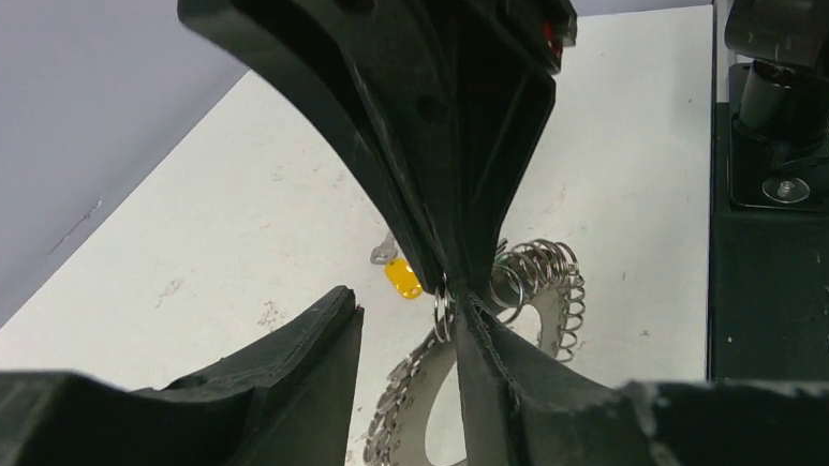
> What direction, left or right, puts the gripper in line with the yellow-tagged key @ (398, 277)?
left
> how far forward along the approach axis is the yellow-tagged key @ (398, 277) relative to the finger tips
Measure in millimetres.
158
